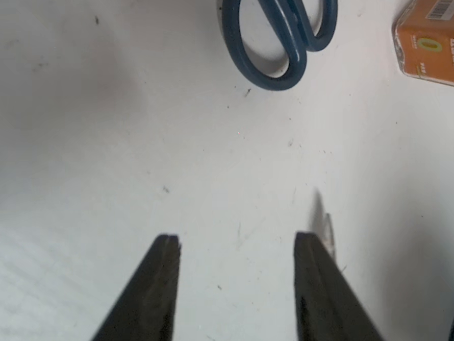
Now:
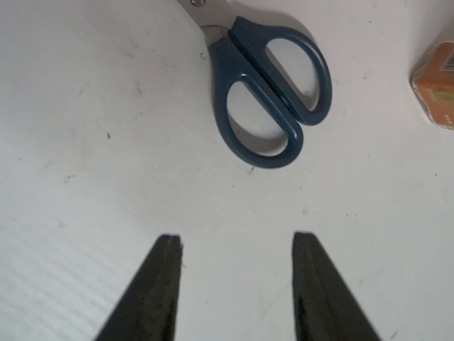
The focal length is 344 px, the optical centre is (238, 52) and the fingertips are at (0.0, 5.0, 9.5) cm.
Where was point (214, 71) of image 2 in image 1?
out of view
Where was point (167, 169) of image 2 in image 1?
[161, 75]
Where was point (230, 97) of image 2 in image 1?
[242, 2]
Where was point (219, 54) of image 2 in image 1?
out of view
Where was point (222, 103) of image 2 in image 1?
[233, 7]
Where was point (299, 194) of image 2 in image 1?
[287, 125]
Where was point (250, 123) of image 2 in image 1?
[253, 37]
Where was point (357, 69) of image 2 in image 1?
[354, 5]
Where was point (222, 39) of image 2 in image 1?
out of view
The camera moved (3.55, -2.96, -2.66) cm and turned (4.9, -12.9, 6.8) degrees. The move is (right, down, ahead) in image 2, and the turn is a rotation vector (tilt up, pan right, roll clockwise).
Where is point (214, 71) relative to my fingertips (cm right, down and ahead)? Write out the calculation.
Match in image 1: out of view, so can't triangulate
Depth by eye ≈ 16.5 cm
Right of the camera = (x - centre x) × depth / focal length = (214 - 238) × 16.5 / 344 = -1.2 cm
Down from the camera = (y - centre y) × depth / focal length = (71 - 52) × 16.5 / 344 = 0.9 cm
From the fingertips = (right, down, depth) - fingertips = (-1.2, 0.9, 16.5) - (0.0, 5.0, 9.5) = (-1.2, -4.1, 7.0) cm
Between the fingers? no
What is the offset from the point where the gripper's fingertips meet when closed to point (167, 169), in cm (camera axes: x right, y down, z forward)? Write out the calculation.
Match in image 1: (161, 75)
Lens distortion: small
Without the rotation = (161, 75) rotated by (-4.9, 12.9, -6.8) degrees = (244, 108)
Shift in x = 244 - 167 = 77 px
Pixels from centre = 244 - 238 = 6 px
Depth = (focal length × move right - pixels from centre × move ahead) / shift = (344 × 3.55 - 6 × (-2.66)) / 77 = (1221.2 - (-15.96)) / 77 = 1237.16 / 77 = 16.1 cm
Right of the camera ≈ -3.3 cm
Down from the camera ≈ 5.1 cm
From the fingertips = (right, down, depth) - fingertips = (-3.3, 5.1, 16.1) - (0.0, 5.0, 9.5) = (-3.3, 0.1, 6.6) cm
Between the fingers? no
